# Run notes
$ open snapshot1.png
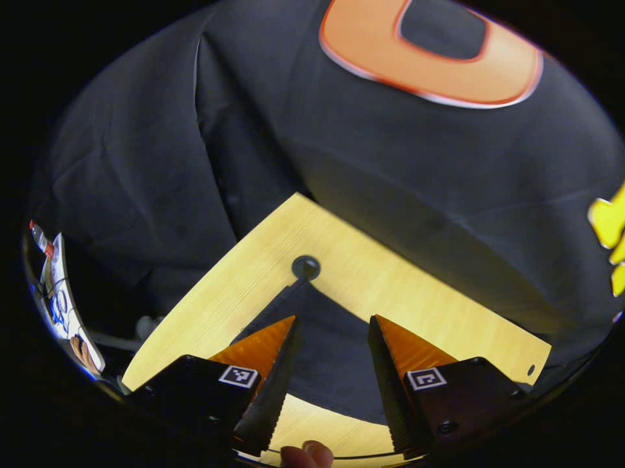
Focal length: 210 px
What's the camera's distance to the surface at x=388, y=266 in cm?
Approximately 37.9 cm.
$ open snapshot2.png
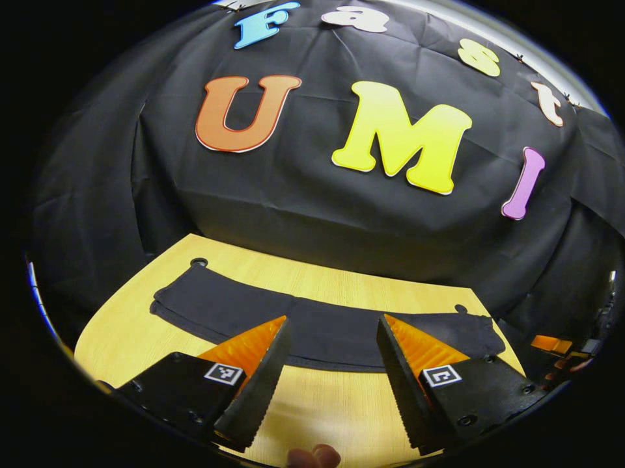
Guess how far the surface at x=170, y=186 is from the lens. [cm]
Its depth is about 58.5 cm.
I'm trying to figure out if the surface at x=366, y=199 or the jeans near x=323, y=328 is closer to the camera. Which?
The jeans near x=323, y=328, I think.
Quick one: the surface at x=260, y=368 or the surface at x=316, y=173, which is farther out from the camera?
That's the surface at x=316, y=173.
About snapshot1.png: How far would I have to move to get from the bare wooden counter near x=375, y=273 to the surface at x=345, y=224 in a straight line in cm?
Approximately 13.1 cm.
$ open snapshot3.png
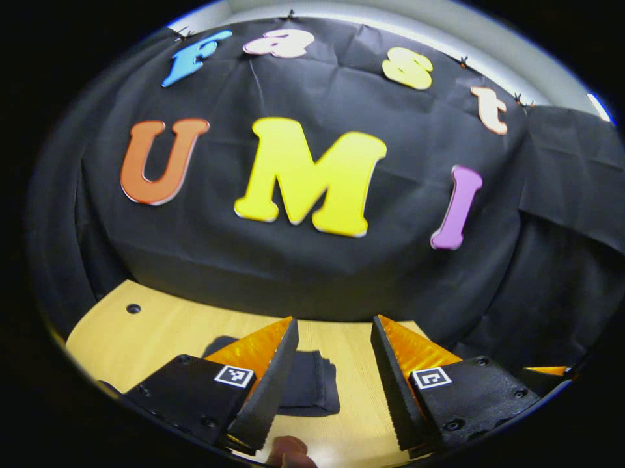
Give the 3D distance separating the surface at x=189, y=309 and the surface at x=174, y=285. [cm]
Roughly 8.2 cm.
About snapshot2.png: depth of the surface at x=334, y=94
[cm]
42.0 cm from the camera.
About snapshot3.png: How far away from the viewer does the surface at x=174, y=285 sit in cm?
40.7 cm.
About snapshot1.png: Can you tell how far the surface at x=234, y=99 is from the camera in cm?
It's roughly 33.6 cm from the lens.
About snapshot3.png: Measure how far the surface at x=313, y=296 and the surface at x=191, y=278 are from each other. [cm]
About 28.7 cm.
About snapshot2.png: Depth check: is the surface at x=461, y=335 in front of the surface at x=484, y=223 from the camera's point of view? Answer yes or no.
yes
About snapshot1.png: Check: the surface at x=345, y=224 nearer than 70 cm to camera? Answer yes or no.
yes
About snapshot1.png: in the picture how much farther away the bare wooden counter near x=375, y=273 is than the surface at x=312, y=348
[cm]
The bare wooden counter near x=375, y=273 is farther by 9.7 cm.
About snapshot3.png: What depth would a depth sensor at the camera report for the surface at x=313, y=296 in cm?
Depth: 45.9 cm.
